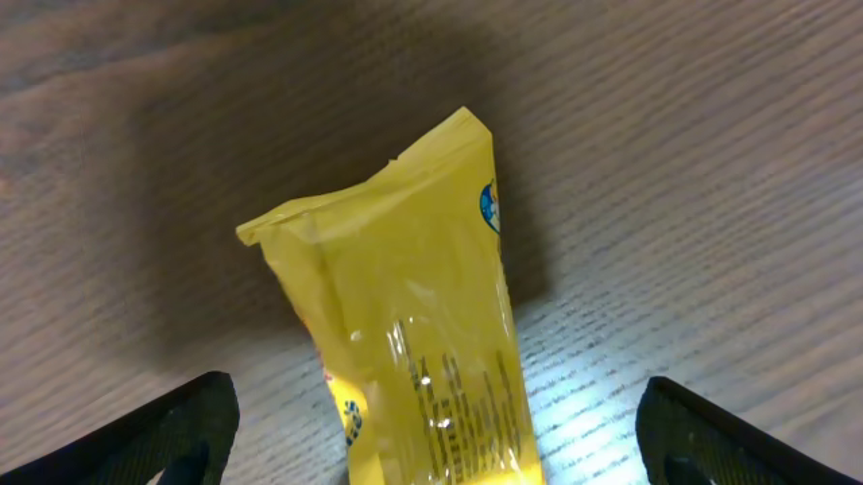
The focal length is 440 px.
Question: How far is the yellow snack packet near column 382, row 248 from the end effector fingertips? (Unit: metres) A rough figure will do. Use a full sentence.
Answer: The separation between the fingertips and the yellow snack packet near column 382, row 248 measures 0.03 m.

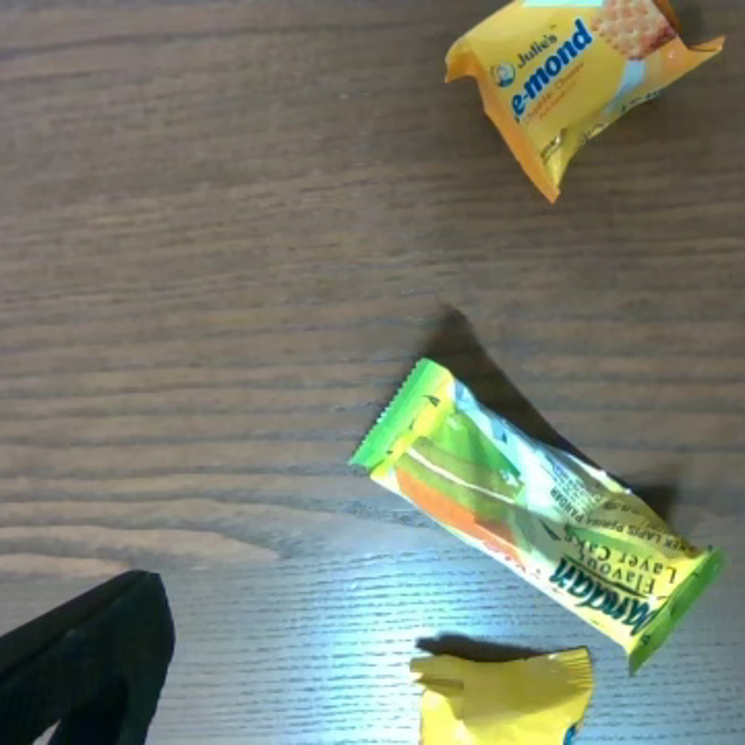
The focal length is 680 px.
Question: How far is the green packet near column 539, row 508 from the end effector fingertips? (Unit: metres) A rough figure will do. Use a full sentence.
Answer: The separation between the fingertips and the green packet near column 539, row 508 measures 0.13 m.

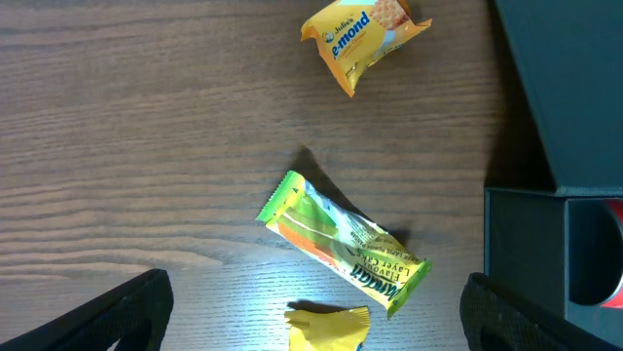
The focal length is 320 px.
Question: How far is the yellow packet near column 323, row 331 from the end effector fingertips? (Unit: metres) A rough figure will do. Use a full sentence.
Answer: The separation between the fingertips and the yellow packet near column 323, row 331 measures 0.16 m.

